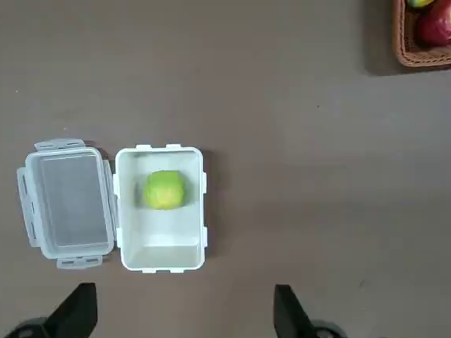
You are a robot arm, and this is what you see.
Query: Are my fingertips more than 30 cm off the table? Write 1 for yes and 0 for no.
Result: 1
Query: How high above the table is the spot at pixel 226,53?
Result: Its height is 0.0 cm.
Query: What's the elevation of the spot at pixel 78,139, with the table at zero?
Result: Its height is 2.1 cm.
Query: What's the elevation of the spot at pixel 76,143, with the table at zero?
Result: Its height is 2.1 cm.
